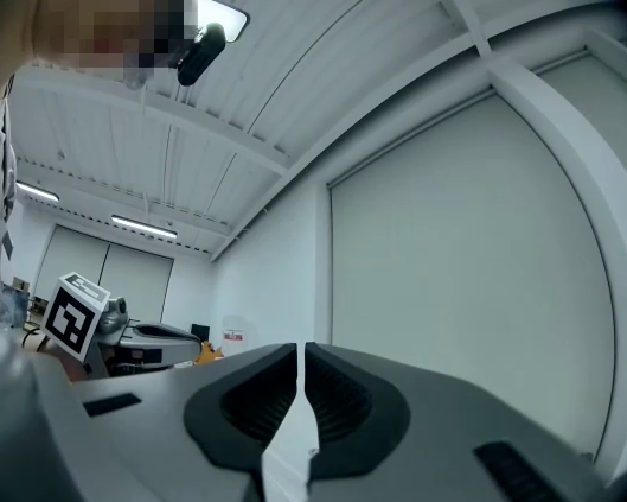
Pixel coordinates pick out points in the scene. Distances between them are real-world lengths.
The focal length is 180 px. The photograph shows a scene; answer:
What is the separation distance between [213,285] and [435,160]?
14.660ft

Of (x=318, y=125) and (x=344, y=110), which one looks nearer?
(x=344, y=110)

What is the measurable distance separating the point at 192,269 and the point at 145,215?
1.98m

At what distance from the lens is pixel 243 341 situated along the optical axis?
1.64 metres

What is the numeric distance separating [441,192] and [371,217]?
0.47 metres

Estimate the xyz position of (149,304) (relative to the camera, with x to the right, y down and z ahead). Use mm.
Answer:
(-3810, 1237, 3127)

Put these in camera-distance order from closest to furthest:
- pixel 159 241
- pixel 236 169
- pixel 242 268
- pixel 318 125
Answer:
pixel 318 125 < pixel 236 169 < pixel 242 268 < pixel 159 241

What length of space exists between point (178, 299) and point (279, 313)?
11.589 feet

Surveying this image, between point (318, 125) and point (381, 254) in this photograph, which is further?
point (318, 125)

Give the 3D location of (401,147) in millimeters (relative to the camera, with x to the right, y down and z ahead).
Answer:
(643, -746, 1149)

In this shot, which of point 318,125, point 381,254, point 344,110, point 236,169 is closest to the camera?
point 381,254

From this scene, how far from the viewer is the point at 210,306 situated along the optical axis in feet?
12.12

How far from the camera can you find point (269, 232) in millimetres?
2033

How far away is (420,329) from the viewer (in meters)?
0.78

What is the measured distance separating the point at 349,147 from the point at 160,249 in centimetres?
466.5

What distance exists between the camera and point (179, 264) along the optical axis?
3.69 meters

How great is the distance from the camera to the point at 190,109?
1069 millimetres

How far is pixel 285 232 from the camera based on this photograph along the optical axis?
5.687 feet

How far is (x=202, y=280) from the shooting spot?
3884 millimetres

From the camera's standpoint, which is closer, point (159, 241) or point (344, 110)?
point (344, 110)

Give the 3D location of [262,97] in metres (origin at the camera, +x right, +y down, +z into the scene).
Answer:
(-0.373, -1.201, 1.125)

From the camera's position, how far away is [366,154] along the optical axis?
4.326 feet

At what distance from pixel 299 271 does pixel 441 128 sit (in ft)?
4.69
